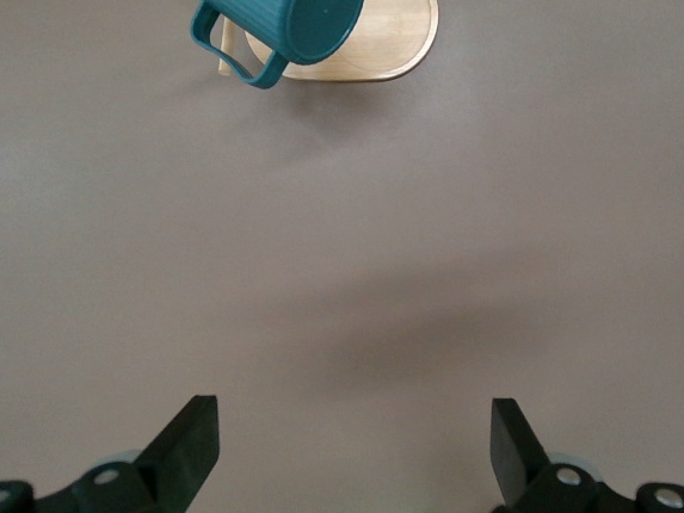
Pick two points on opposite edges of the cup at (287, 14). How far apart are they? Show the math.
Physical size ≈ 11.5 cm
Edge pixels: (195, 14), (358, 14)
Size in the image = 358 - 195 = 163 px
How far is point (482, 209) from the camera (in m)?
0.552
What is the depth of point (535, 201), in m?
0.549
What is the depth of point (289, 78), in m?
0.534
